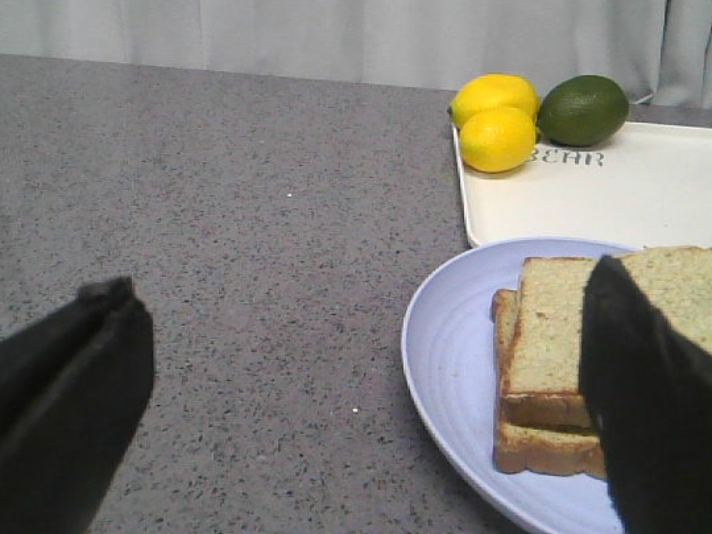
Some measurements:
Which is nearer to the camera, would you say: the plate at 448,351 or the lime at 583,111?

Should be the plate.

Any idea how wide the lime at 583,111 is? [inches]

I'd put it at 3.2in.

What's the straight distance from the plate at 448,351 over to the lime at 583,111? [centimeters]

Somewhere around 32.3cm.

